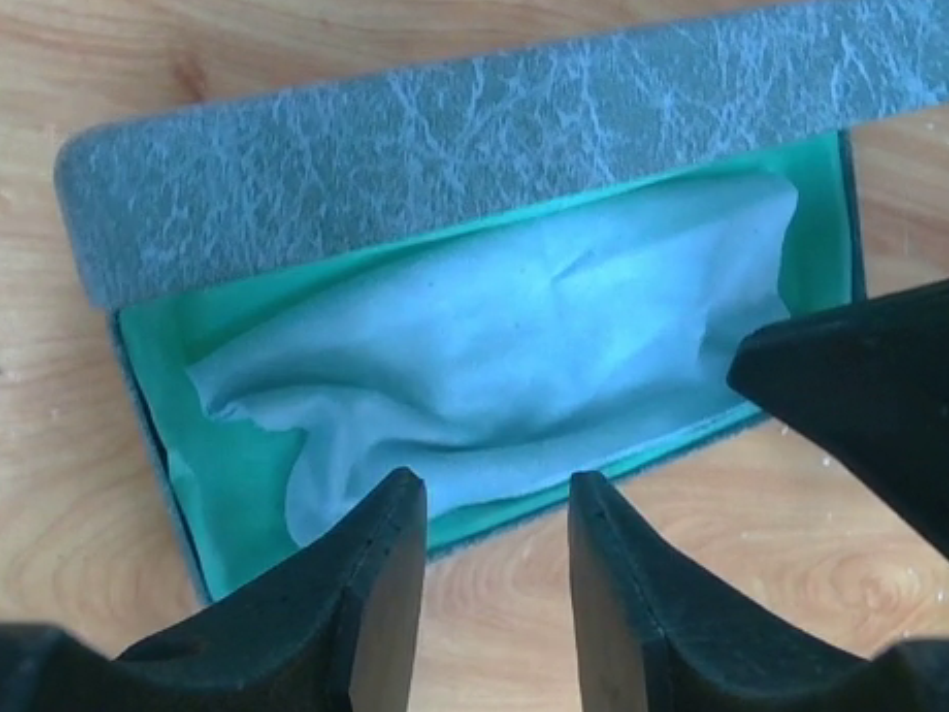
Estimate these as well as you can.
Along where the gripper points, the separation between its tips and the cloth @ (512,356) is four centimetres.
